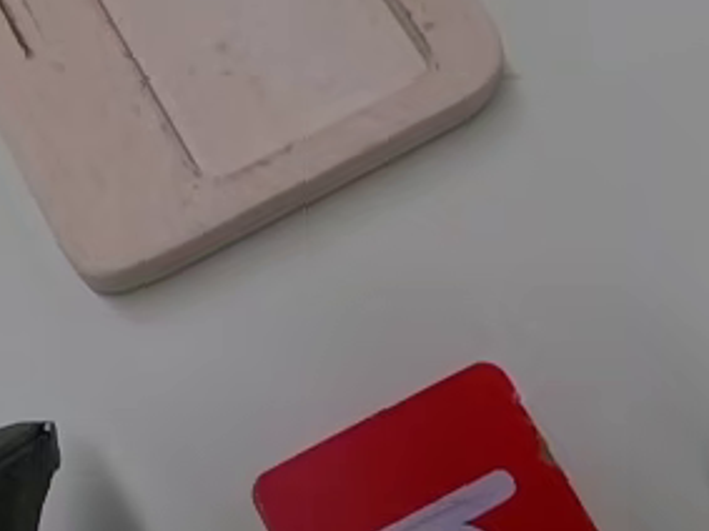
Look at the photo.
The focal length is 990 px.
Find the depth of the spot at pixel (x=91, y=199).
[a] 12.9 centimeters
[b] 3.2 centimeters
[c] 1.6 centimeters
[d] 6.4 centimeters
[a]
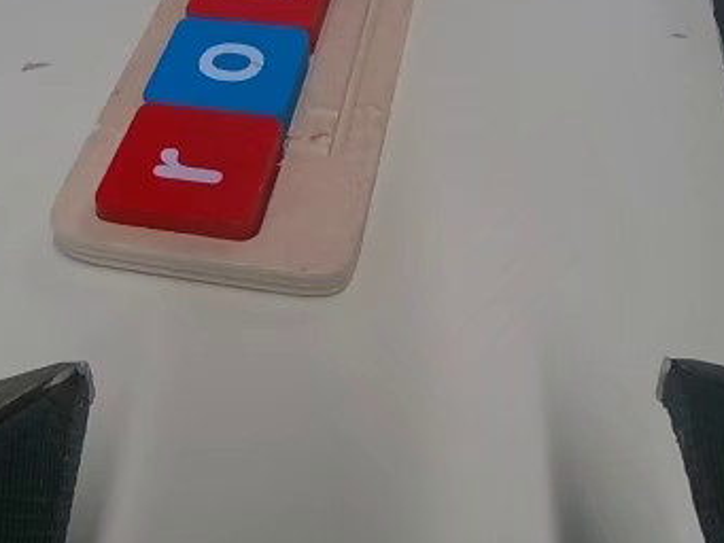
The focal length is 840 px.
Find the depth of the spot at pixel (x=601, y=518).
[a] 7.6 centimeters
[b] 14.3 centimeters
[b]
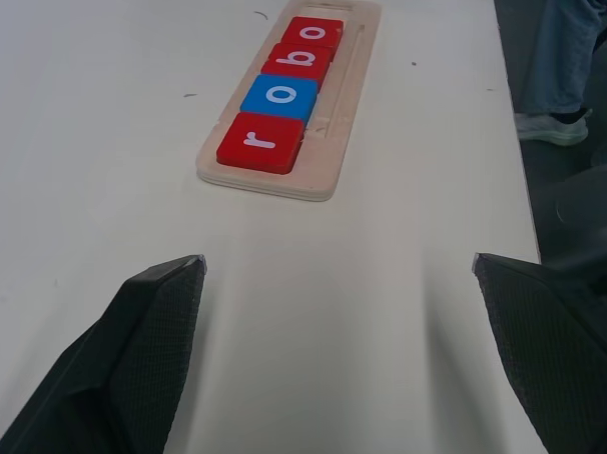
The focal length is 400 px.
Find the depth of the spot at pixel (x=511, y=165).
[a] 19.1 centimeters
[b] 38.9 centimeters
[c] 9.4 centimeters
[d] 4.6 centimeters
[a]
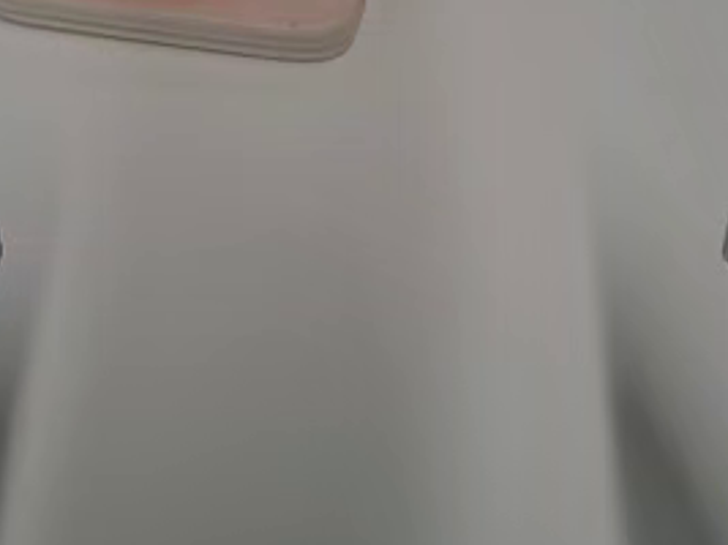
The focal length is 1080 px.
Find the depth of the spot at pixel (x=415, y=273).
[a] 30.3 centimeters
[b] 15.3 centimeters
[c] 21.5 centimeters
[b]
